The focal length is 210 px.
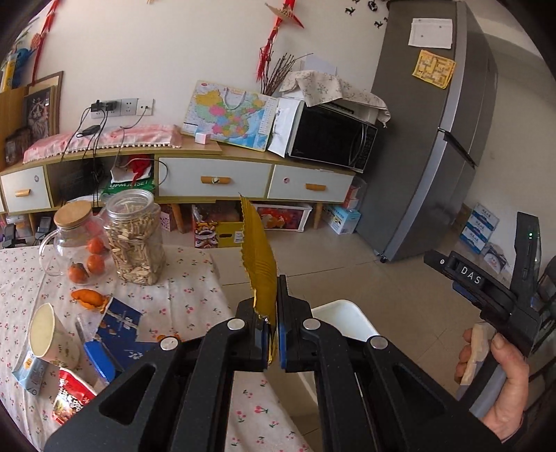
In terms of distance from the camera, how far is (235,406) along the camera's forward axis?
212 mm

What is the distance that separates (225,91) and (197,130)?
0.231 meters

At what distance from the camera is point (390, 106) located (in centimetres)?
96.6

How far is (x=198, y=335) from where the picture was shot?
0.949ft

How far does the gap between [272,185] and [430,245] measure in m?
1.234

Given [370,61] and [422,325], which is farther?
[370,61]

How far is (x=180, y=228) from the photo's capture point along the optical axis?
945 mm

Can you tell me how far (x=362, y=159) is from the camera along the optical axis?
99.0cm

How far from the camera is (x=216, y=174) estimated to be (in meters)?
0.827

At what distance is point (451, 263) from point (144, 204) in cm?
39.3

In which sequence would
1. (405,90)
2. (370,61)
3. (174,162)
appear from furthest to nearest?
1. (370,61)
2. (405,90)
3. (174,162)

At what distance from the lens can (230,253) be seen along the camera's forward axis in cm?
93.3

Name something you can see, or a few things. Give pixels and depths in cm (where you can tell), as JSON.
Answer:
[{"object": "sideboard", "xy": [215, 180], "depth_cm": 83.7}, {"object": "seed jar", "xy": [136, 239], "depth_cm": 27.9}, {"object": "white trash bin", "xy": [342, 316], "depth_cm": 49.1}, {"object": "yellow wrapper", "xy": [260, 264]}, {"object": "cherry-print table", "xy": [195, 292], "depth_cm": 35.7}, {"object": "paper cup", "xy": [51, 334]}]

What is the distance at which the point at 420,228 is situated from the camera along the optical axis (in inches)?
40.59

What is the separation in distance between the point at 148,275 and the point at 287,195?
79.1 cm

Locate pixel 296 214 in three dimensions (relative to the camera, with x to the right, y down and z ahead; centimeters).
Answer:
(12.3, -8.7, 114.9)

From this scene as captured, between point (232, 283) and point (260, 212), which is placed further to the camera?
point (260, 212)

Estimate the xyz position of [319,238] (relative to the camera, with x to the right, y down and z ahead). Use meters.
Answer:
(0.261, 0.047, 1.202)
